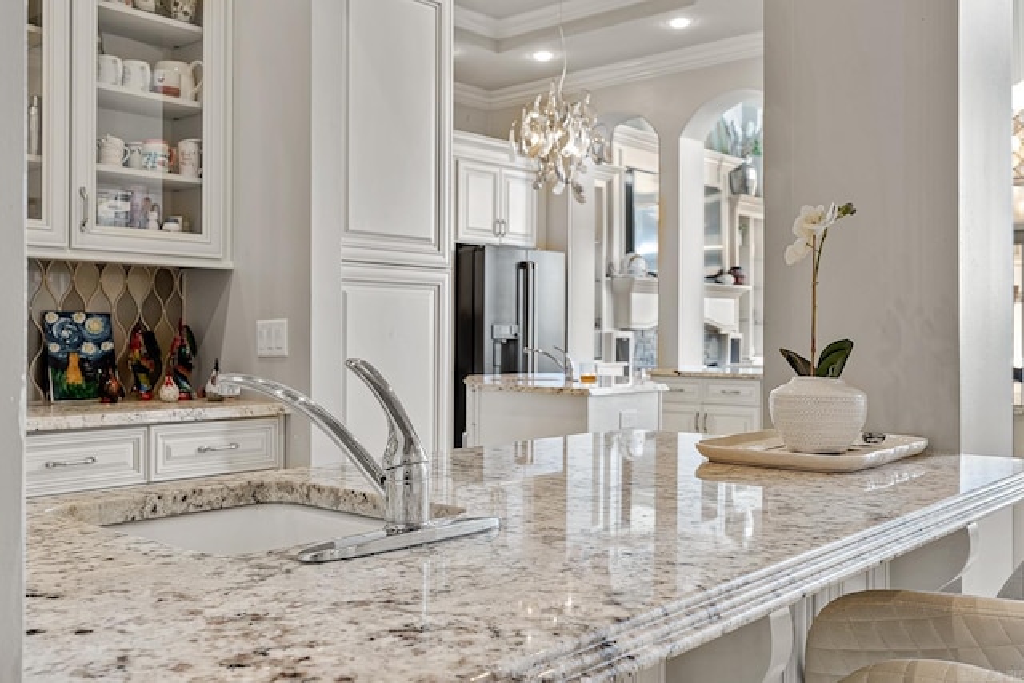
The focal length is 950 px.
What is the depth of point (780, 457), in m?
1.615
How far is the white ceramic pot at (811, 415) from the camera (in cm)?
162.4
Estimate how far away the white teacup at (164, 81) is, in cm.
297.9
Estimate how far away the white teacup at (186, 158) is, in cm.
301.6
